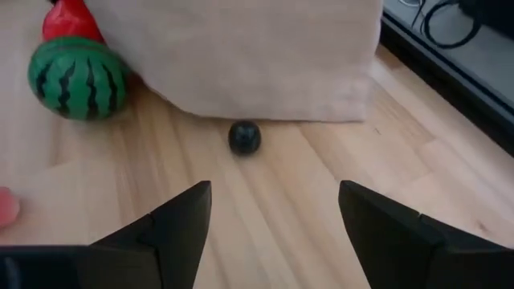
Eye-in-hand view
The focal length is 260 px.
Tell me the width of the small dark ball in the real world. A rough figure will do. Answer: Edge to edge, the small dark ball spans 1 inch.
Find the distance between the red fruit and the camera. A rough figure will do. Answer: By my estimate, the red fruit is 8 inches from the camera.
Please report the distance between the lens and the small dark ball. A rough figure will do. Answer: The picture puts the small dark ball at a depth of 7 inches.
